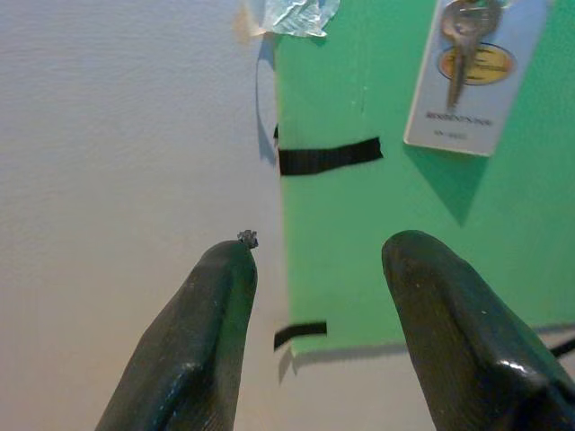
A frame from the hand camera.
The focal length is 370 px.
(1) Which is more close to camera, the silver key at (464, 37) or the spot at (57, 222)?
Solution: The silver key at (464, 37).
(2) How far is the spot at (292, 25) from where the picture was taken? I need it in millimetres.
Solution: Around 177 millimetres.
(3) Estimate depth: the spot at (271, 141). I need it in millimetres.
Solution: Around 213 millimetres.
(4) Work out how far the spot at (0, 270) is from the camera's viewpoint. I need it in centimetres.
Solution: Around 25.1 centimetres.
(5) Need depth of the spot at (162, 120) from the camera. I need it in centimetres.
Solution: Around 20.3 centimetres.
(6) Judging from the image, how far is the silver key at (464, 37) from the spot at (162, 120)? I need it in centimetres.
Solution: Around 16.2 centimetres.
